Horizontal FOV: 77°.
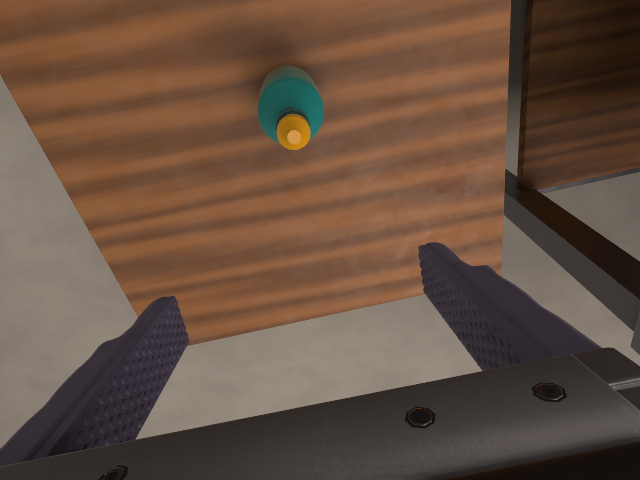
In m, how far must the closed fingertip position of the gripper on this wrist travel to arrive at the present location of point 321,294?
0.504

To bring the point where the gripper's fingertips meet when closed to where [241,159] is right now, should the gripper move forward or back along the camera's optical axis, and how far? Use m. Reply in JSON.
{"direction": "forward", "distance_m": 0.372}

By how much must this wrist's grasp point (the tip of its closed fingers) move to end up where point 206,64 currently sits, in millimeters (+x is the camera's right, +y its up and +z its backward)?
(-131, 240, -309)

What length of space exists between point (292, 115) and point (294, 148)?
0.028 metres

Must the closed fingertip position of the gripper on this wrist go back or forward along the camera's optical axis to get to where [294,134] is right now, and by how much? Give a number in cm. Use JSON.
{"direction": "forward", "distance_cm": 16.2}

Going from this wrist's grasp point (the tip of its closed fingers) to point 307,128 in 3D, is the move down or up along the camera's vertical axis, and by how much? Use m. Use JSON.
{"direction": "up", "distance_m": 0.123}

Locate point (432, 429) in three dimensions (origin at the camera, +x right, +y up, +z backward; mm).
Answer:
(17, -29, -61)

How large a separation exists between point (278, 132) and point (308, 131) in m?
0.026

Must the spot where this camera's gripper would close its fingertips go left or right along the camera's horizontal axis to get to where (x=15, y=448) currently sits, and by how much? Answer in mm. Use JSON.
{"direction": "left", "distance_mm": 63}

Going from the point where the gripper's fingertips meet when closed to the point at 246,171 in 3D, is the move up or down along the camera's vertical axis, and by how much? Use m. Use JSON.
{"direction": "up", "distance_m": 0.121}

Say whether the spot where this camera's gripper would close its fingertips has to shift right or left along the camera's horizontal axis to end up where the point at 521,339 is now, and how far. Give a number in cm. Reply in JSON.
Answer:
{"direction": "right", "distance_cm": 5.7}

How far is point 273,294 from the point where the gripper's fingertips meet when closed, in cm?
49.9

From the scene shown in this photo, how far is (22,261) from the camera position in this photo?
4.654 ft

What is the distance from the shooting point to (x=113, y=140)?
0.527 metres

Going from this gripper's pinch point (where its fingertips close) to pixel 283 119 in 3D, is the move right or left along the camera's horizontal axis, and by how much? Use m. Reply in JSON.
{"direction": "left", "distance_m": 0.023}

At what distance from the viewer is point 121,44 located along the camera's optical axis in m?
0.474

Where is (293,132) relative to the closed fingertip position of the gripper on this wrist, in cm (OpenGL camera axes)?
(-1.4, 11.7, -16.1)

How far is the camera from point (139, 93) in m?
0.502

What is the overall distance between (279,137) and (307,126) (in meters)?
0.027

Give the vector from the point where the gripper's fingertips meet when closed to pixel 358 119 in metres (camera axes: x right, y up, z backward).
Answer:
(0.060, 0.188, -0.359)
